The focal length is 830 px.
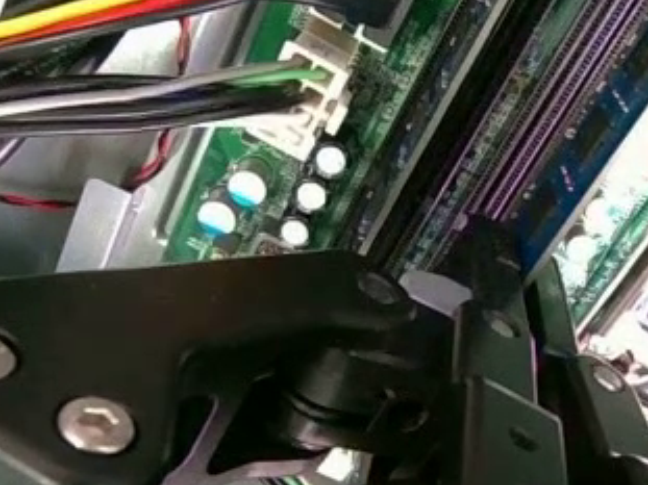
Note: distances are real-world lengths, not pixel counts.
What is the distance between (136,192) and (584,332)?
0.106 m

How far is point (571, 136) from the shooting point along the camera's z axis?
16.3cm

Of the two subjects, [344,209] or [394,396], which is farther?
[344,209]

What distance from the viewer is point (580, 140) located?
6.27 inches

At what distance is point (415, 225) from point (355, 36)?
0.040 meters

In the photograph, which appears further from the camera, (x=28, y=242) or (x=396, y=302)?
(x=28, y=242)

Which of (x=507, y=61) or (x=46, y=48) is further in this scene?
(x=507, y=61)

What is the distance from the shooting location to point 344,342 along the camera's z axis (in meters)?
0.110

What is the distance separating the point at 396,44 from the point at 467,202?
0.035m

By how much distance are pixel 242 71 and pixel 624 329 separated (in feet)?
0.334

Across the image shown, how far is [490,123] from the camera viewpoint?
0.165 meters

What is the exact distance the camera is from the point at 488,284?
0.457 feet

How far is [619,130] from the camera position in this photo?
0.149 meters

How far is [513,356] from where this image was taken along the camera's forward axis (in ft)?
0.389

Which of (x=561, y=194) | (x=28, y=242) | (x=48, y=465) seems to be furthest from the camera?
(x=28, y=242)

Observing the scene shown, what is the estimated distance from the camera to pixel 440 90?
14.7cm

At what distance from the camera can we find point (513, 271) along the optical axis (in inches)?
5.84

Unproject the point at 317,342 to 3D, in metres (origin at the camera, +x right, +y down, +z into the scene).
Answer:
(-0.001, 0.013, 0.108)

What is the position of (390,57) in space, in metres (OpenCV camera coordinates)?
(0.014, -0.036, 0.165)

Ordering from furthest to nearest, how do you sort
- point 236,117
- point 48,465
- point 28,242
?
1. point 28,242
2. point 236,117
3. point 48,465

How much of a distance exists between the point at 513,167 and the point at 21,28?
0.093 m

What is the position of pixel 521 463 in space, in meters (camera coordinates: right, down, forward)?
(0.022, 0.025, 0.089)

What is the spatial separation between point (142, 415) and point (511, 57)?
0.109 meters
